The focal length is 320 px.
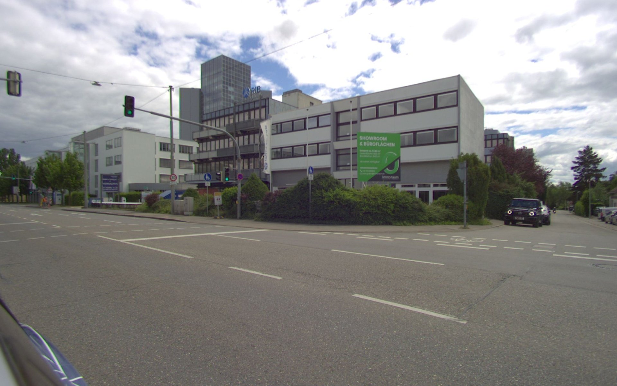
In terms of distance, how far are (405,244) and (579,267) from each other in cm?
461

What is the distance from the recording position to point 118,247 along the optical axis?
972 centimetres

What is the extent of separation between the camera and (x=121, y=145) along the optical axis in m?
67.3

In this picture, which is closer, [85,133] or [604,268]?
[604,268]

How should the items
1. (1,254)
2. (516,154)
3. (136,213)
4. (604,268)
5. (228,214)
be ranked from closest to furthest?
1. (604,268)
2. (1,254)
3. (228,214)
4. (136,213)
5. (516,154)

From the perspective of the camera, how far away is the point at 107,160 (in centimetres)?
7228

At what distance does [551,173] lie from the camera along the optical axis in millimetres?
35871

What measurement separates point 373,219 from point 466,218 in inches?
279

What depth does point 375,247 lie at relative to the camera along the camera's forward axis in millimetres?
10037

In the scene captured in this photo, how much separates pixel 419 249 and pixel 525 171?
33.3 m

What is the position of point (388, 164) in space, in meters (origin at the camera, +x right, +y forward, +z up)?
(5.43, 20.55, 1.71)

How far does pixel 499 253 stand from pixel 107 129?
90236 millimetres

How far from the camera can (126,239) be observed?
38.6 feet

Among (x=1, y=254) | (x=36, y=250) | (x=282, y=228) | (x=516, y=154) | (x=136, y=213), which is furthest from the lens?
(x=516, y=154)

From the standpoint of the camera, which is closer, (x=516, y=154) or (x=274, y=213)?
(x=274, y=213)

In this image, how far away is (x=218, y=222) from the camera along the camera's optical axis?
21.0 m

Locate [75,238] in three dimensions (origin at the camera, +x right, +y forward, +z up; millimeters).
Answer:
(-8554, 12032, -1694)

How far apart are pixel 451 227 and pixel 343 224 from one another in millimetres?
6352

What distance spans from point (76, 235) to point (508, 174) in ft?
113

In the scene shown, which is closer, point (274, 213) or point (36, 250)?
point (36, 250)

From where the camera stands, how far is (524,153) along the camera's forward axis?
3970 cm

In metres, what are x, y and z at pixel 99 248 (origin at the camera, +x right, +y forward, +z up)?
(-5.99, 9.41, -1.62)

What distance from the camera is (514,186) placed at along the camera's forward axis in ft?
103
